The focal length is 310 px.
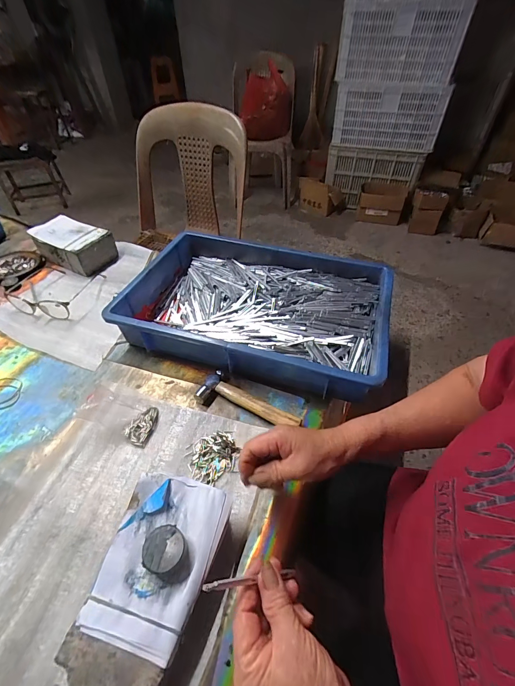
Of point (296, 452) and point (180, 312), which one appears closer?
point (296, 452)

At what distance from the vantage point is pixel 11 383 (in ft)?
1.585

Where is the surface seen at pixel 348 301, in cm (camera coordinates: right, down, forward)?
(15.7, -7.3, 54.4)

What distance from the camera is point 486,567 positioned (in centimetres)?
19.7

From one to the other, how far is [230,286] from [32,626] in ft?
1.671

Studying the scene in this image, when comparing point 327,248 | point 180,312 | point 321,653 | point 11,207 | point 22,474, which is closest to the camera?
point 321,653

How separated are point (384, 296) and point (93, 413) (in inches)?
18.41

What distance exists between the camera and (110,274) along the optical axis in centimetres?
66.1

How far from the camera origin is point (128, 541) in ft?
1.005

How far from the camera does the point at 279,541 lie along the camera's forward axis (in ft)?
1.149

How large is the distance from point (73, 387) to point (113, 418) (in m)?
0.111

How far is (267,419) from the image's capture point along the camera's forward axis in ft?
1.437

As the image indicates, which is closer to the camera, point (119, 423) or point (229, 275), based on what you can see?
point (119, 423)

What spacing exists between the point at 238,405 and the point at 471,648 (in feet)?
1.078

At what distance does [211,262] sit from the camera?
65.7 centimetres

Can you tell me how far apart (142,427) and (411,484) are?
34.4cm

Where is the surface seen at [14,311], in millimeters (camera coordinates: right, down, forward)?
(-451, -59, 582)

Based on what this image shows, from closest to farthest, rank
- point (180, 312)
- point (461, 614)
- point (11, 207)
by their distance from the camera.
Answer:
point (461, 614)
point (180, 312)
point (11, 207)

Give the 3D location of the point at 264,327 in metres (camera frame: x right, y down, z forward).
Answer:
(0.011, -0.026, 0.519)

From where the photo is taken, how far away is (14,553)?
0.323 metres

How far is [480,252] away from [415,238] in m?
0.295

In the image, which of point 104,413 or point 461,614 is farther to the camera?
point 104,413

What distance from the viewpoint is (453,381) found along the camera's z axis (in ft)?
1.127
